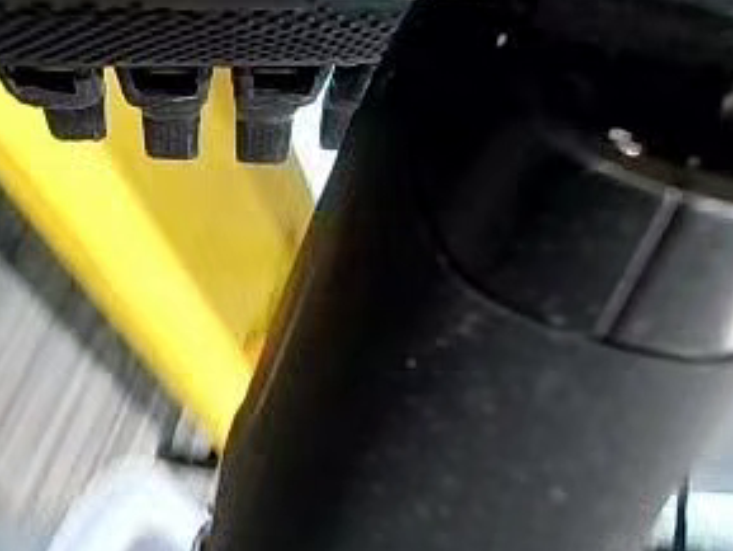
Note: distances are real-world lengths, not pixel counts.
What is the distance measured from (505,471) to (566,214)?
23mm

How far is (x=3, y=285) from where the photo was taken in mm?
897

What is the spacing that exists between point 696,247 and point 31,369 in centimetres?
102.2

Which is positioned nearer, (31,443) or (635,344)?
(635,344)

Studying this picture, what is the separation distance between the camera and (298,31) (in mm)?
86

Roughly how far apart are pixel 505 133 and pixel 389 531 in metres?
0.037

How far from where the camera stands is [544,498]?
0.070m

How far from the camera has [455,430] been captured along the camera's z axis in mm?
67

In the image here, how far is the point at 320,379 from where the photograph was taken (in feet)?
0.232

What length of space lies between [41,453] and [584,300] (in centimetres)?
107.5

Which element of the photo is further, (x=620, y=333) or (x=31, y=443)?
(x=31, y=443)

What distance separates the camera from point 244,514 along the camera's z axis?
0.080m

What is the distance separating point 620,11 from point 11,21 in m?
0.062

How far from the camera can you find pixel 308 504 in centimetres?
7.4

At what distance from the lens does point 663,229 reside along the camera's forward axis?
58 millimetres

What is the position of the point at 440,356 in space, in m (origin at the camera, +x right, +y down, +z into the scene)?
(0.006, 0.006, 0.064)

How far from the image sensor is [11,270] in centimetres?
90.9

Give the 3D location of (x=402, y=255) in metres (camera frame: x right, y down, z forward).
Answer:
(0.003, -0.002, 0.063)

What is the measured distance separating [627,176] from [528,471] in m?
0.026

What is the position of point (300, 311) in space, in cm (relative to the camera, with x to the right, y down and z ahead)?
(-0.6, 0.3, 7.3)
